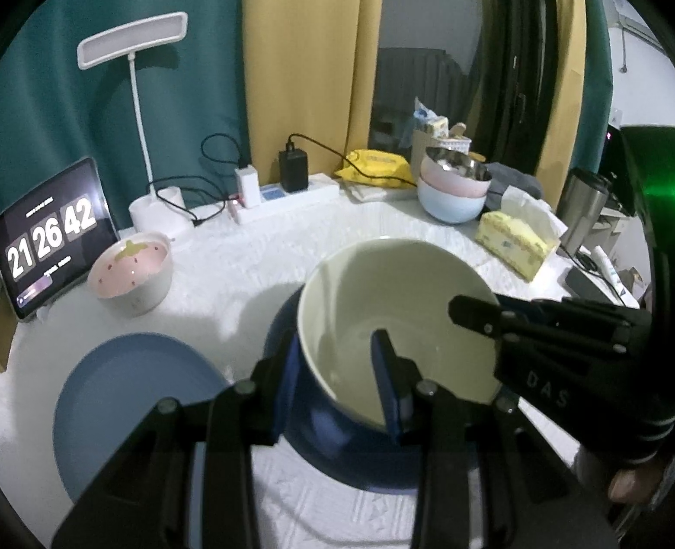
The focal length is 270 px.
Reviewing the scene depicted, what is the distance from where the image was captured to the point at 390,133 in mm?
818

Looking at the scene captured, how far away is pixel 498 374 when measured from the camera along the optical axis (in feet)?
0.271

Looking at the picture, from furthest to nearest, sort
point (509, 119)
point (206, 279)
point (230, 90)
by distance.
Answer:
point (509, 119), point (230, 90), point (206, 279)

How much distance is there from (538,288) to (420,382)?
344mm

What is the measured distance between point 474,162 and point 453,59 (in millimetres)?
1055

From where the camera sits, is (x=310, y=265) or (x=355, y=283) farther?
(x=310, y=265)

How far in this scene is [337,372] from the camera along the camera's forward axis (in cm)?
16.1

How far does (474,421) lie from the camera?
6.6cm

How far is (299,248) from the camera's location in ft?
1.169

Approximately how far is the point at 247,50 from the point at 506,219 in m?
0.464

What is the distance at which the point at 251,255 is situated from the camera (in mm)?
342

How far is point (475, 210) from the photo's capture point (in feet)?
1.210

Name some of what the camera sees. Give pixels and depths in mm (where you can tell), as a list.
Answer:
- tablet clock (49, 238)
- dark blue plate (335, 450)
- large cream bowl (379, 295): 182 mm
- light blue plate (132, 407): 163 mm
- pink strawberry bowl (132, 273): 282 mm

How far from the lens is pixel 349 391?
0.154 meters

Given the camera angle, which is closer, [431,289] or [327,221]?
[431,289]

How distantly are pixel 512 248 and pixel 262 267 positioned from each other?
13.57 inches

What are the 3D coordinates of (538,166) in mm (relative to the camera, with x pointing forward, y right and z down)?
(764, 799, -421)

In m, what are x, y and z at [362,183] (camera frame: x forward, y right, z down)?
(0.465, 0.045, -0.166)
